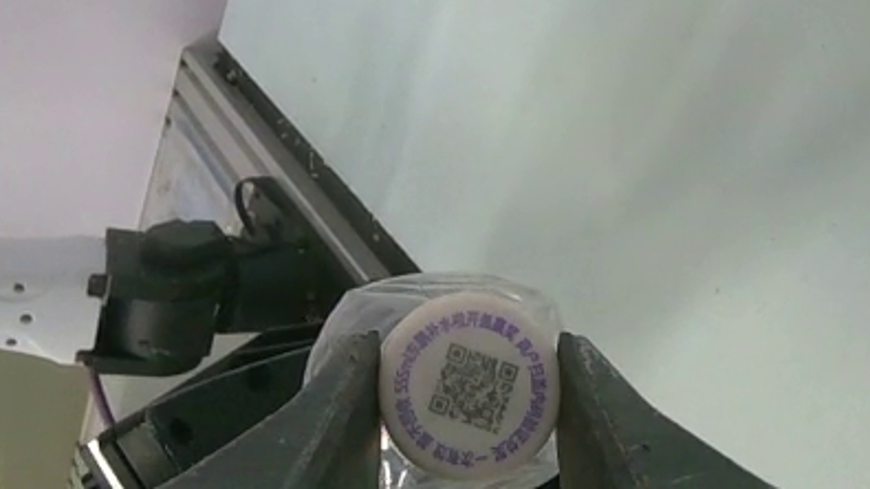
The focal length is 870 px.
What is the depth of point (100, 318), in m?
0.49
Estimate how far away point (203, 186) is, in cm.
74.7
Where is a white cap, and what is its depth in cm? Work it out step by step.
Location: (472, 388)
Endpoints: (458, 293), (479, 477)
Apparent size = √((479 - 458)² + (477 - 293)²) = 185 px
True size ≈ 2.8 cm
Distance from the camera = focal length · true size / apparent size = 870 · 2.8 / 185 = 13.2 cm
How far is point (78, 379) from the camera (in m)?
0.95
